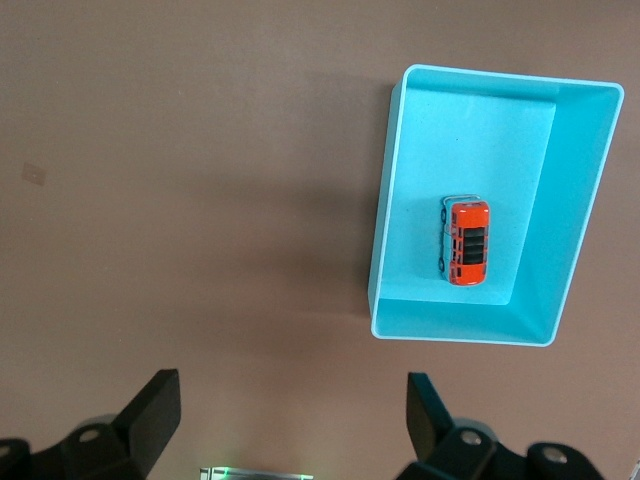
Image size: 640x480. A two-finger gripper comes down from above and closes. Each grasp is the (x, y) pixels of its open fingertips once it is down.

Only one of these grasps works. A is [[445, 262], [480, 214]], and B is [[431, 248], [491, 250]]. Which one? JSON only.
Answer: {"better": "B", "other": "too_narrow"}

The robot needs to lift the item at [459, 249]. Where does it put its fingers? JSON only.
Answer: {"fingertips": [[433, 239], [491, 238]]}

